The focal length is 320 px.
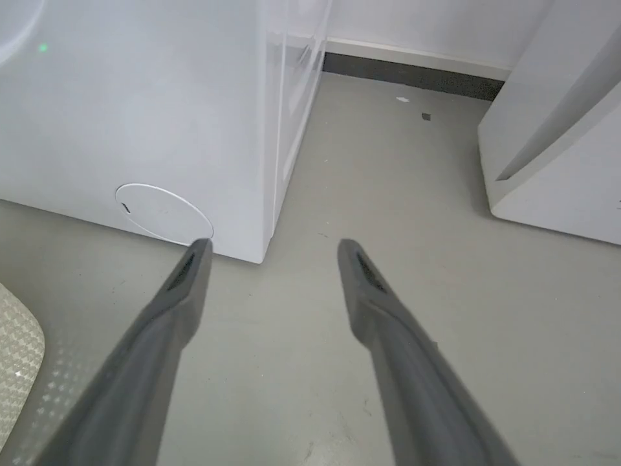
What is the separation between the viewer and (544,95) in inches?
16.58

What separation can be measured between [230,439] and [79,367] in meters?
0.18

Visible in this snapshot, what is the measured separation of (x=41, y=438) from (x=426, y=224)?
53.8cm

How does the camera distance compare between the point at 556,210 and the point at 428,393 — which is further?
the point at 556,210

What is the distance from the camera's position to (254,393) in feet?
1.09

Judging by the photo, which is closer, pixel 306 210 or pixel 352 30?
pixel 306 210

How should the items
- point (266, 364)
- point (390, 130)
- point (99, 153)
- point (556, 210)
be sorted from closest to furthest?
point (99, 153) < point (266, 364) < point (556, 210) < point (390, 130)

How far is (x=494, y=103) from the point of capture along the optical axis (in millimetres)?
552

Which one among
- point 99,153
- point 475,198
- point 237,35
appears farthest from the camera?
point 475,198

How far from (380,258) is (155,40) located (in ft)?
1.21

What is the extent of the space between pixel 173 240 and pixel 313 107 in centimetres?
41.4

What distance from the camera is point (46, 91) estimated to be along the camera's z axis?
21.4cm

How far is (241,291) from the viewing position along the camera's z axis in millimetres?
394

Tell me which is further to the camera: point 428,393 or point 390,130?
point 390,130

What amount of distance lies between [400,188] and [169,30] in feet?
1.43

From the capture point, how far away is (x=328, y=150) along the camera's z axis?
0.57 metres

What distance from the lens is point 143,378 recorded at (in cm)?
6.1

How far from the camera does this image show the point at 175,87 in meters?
0.20

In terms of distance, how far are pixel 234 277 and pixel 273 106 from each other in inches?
9.45

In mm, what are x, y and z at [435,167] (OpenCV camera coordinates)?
(211, -112, 576)

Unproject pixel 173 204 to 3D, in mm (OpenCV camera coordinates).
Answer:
(-141, -29, 313)

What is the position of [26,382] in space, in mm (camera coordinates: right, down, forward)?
(-279, 150, 273)

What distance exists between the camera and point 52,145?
0.881 feet
